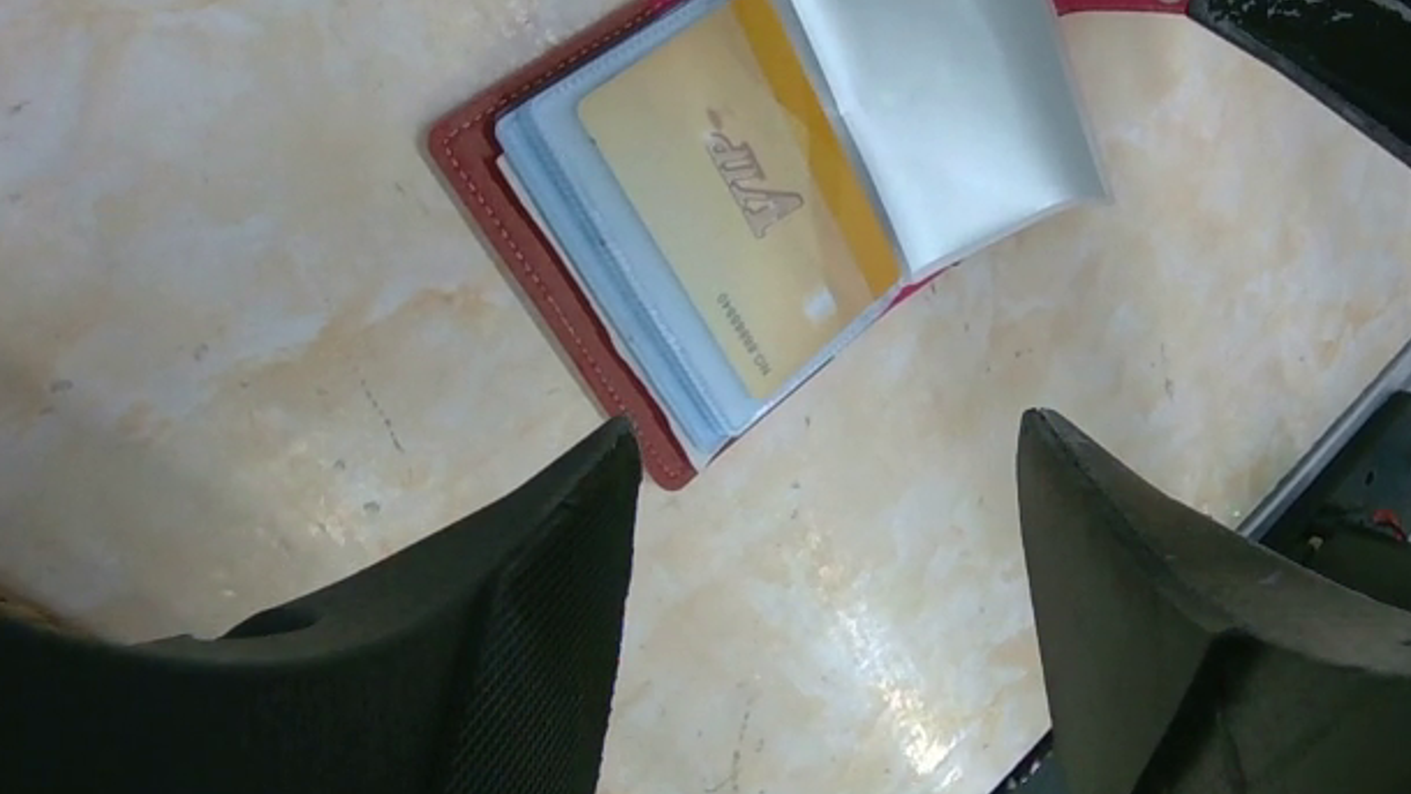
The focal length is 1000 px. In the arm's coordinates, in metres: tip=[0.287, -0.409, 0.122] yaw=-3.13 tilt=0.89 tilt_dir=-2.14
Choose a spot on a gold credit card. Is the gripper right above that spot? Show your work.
Gold credit card: at (706, 126)
Spot straight below the gripper: (600, 336)
Offset right in the image ≈ 0.025 m
Offset up in the image ≈ 0.047 m
Image right, in the arm's axes = (cos(yaw), sin(yaw)) = (cos(-3.13), sin(-3.13)) = (-1.000, -0.012)
Image up, in the arm's axes = (-sin(yaw), cos(yaw)) = (0.012, -1.000)
Move = offset right × image right + offset up × image up = 0.025 × (-1.000, -0.012) + 0.047 × (0.012, -1.000) = (-0.024, -0.047) m
New position = tip + move = (0.287, -0.409) + (-0.024, -0.047) = (0.263, -0.456) m
Length of the move = √((-0.024)² + (-0.047)²) = 0.053 m
Lined up (within 0.02 m)? 0.053 ≥ 0.02, so no
